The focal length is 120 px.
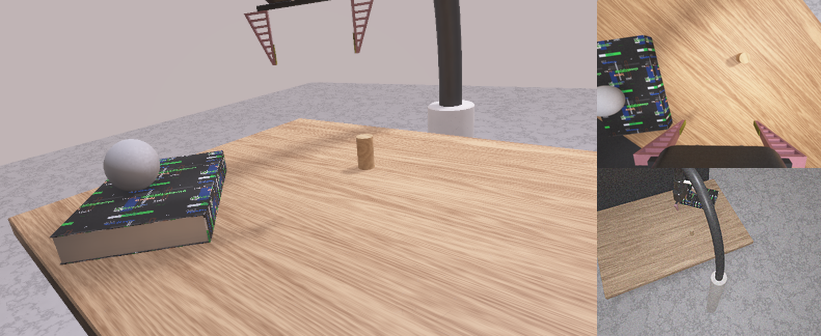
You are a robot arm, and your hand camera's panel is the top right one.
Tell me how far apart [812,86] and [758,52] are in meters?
0.184

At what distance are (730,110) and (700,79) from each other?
125 millimetres

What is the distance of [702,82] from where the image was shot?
0.324m

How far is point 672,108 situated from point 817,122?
16.85 inches

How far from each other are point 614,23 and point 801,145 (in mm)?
619

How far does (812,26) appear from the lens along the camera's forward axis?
0.894ft

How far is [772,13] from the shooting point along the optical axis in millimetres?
273

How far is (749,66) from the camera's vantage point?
0.305 meters

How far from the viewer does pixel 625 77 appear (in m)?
0.299

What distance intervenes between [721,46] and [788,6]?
0.605 feet

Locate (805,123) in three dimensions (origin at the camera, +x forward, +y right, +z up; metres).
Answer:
(0.332, 0.289, -0.119)

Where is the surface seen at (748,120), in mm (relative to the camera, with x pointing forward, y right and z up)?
(341, 118, -108)

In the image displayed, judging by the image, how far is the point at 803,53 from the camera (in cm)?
28.8

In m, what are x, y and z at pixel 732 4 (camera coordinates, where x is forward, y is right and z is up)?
(0.276, 0.056, 0.187)

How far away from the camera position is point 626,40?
27.9cm

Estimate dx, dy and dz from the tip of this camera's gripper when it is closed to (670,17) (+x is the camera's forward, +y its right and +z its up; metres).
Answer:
(0.134, -0.105, 0.210)

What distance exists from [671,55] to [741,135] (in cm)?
30.4

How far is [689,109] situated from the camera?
1.132ft

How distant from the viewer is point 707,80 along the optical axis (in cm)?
32.2
